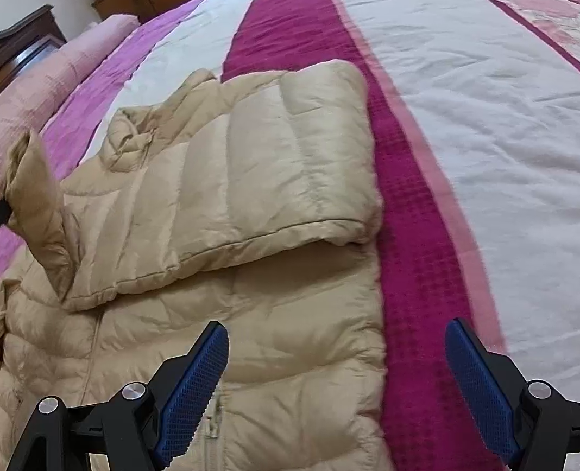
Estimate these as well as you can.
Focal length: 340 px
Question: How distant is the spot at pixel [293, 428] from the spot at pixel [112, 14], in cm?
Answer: 262.7cm

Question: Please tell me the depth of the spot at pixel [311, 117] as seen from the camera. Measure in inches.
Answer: 7.6in

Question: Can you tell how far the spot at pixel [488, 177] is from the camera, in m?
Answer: 0.181m

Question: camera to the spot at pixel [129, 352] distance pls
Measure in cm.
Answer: 19.5cm

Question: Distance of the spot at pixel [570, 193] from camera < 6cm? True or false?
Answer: false

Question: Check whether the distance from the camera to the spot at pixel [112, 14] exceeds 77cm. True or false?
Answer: true

